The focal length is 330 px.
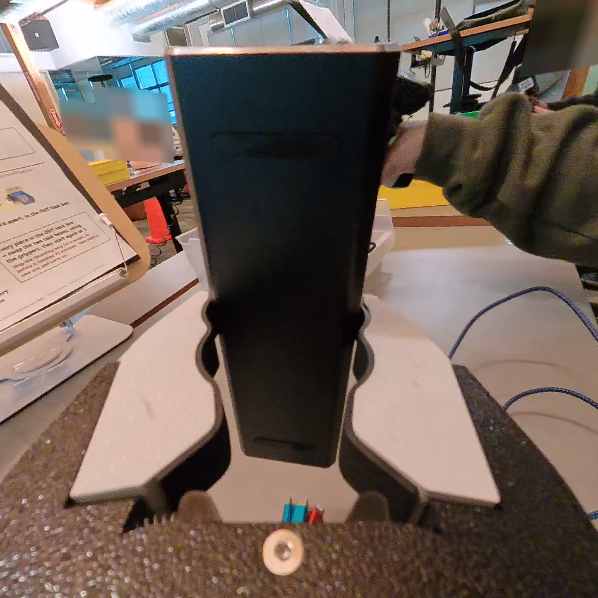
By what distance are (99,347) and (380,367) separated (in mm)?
495

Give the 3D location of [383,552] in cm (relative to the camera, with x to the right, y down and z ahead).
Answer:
(1.2, 3.7, 4.7)

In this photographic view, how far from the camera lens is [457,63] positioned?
251.3 centimetres

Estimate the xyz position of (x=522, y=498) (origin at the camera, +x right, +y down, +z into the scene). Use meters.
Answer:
(0.040, 0.036, 0.059)

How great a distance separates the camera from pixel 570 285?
0.446 m

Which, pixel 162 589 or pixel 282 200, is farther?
pixel 282 200

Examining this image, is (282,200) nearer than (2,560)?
No

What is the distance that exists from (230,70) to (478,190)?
39.7cm

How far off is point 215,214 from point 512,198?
1.325 feet

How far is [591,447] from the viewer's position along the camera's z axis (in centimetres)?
25.0

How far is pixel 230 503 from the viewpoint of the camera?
24.4cm

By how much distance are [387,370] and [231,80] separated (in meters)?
0.077

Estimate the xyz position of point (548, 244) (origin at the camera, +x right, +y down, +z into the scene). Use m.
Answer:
(0.289, -0.061, 0.409)

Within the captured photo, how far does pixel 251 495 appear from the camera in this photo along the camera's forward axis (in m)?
0.248

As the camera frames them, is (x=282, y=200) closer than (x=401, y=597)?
No

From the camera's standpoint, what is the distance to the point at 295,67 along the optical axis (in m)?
0.073

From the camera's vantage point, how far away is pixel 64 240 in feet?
1.335

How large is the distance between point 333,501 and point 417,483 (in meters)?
0.211

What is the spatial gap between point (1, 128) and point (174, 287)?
317 millimetres

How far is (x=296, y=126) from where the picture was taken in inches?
3.10

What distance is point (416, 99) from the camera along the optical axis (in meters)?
0.364
